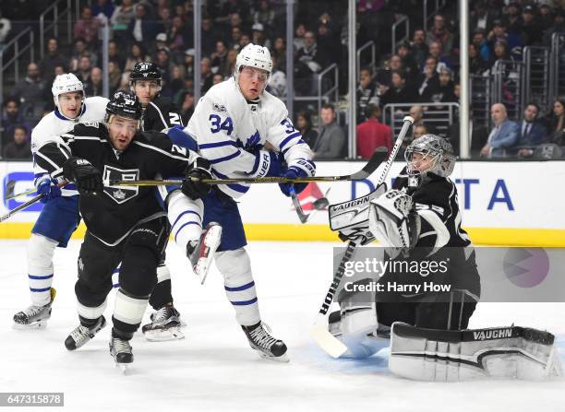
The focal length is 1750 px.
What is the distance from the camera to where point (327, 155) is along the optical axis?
43.4ft

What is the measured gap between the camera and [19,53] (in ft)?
49.8

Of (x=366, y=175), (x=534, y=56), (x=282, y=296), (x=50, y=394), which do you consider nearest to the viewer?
(x=50, y=394)

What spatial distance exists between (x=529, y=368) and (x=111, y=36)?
1005 cm

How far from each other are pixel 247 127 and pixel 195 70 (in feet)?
24.0

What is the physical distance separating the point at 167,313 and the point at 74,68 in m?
8.04

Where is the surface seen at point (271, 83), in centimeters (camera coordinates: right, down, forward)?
(-9, -100, 1423)

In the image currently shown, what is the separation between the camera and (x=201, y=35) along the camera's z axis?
46.6ft

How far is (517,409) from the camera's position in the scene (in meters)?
5.21

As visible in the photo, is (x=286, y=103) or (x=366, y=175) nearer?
(x=366, y=175)

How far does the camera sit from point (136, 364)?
6.34 m

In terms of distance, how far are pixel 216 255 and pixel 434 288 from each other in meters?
0.97

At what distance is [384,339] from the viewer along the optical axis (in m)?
6.29

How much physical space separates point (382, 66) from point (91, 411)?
970 centimetres

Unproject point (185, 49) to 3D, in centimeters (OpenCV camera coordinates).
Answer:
(-84, -135, 1513)

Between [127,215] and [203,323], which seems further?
[203,323]

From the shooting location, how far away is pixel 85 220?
628cm

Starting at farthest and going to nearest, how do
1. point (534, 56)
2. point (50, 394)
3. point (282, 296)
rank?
1. point (534, 56)
2. point (282, 296)
3. point (50, 394)

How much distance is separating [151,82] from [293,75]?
21.0ft

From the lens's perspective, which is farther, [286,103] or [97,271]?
[286,103]

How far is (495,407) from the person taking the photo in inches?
207

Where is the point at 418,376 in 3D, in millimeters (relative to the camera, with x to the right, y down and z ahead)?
(450, 565, 5803)

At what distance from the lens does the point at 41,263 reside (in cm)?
759
